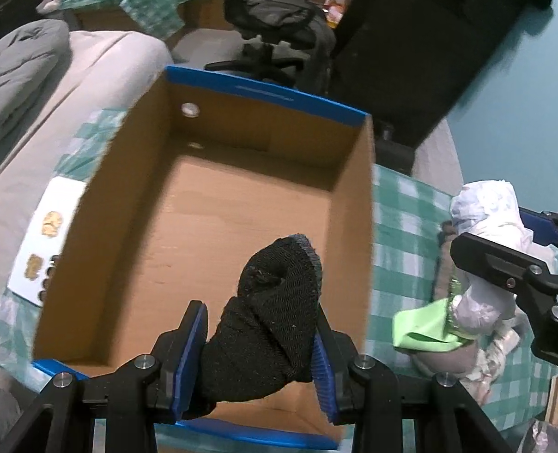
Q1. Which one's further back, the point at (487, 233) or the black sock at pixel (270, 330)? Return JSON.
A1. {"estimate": "point at (487, 233)"}

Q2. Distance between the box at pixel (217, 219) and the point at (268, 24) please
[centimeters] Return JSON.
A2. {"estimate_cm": 98.2}

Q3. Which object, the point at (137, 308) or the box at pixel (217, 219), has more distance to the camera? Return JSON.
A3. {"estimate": "box at pixel (217, 219)"}

